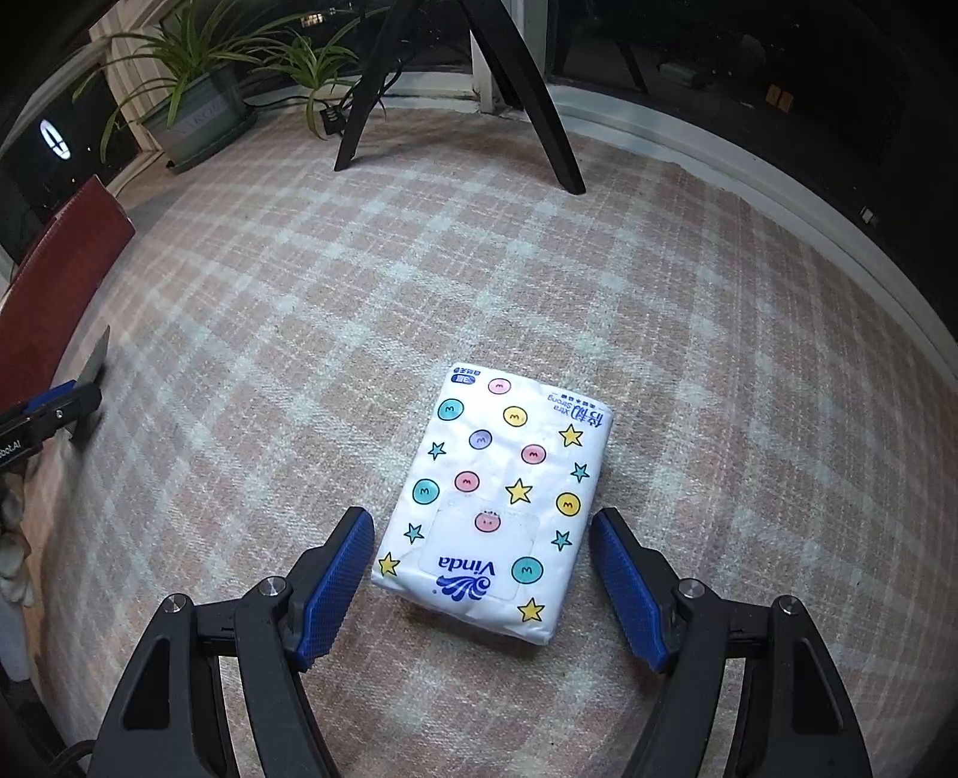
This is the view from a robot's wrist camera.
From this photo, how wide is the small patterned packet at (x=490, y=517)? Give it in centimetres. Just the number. 5.1
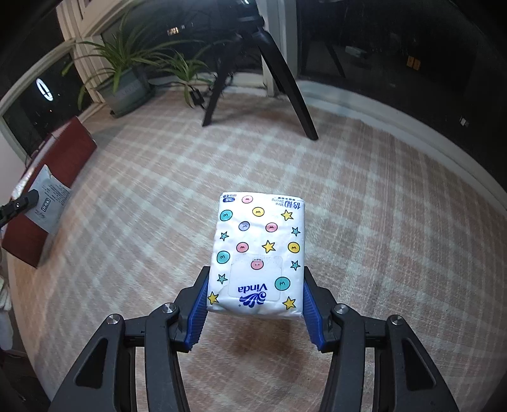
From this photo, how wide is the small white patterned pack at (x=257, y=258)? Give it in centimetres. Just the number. 4.9
